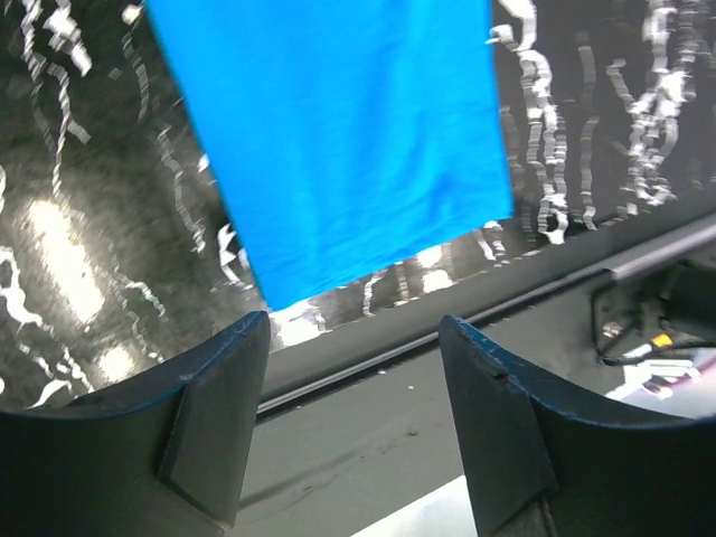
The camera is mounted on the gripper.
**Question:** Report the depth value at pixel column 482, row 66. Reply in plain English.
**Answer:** I'd estimate 27.7 cm.

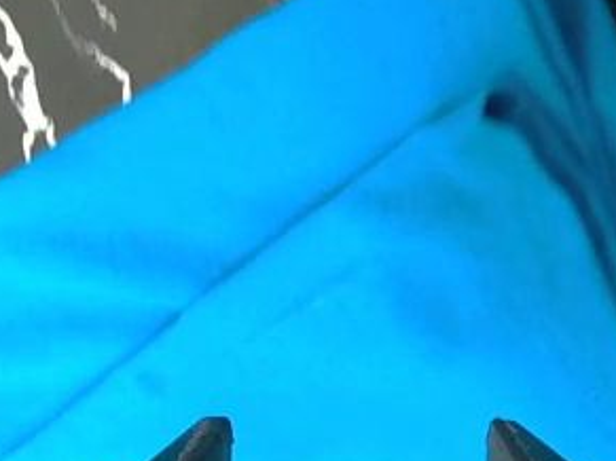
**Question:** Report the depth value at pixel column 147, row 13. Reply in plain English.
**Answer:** I'd estimate 24.3 cm.

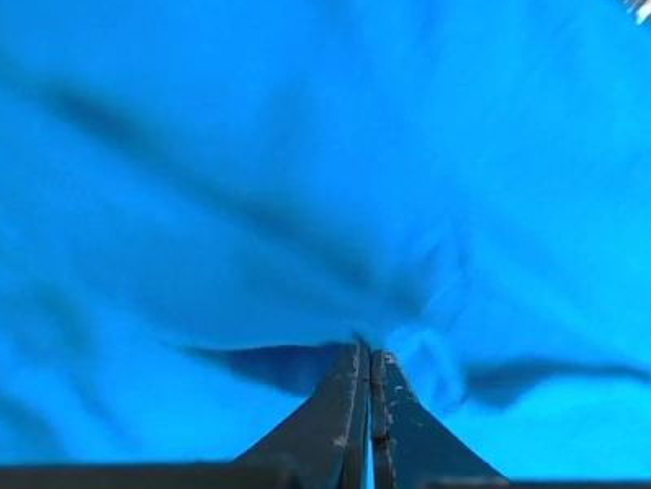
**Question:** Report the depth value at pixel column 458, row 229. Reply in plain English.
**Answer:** I'd estimate 19.9 cm.

